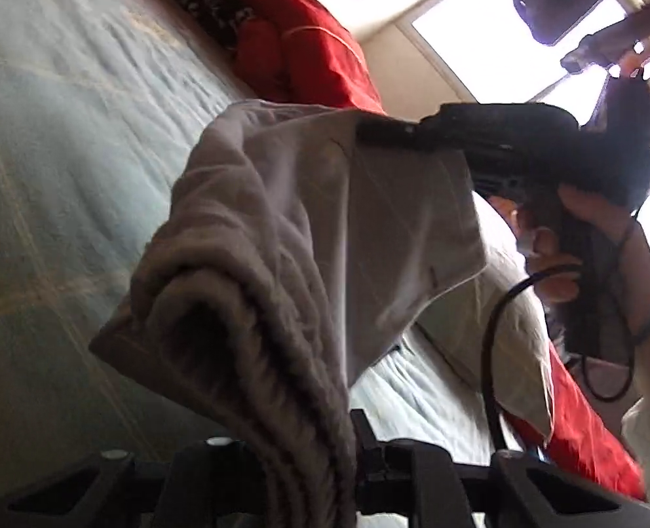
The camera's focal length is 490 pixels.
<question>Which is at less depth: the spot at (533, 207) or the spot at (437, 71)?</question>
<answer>spot at (533, 207)</answer>
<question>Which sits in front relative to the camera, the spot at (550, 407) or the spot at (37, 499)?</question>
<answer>spot at (37, 499)</answer>
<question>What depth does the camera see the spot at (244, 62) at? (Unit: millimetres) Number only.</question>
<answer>853</answer>
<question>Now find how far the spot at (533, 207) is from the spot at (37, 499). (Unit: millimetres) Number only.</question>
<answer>284</answer>
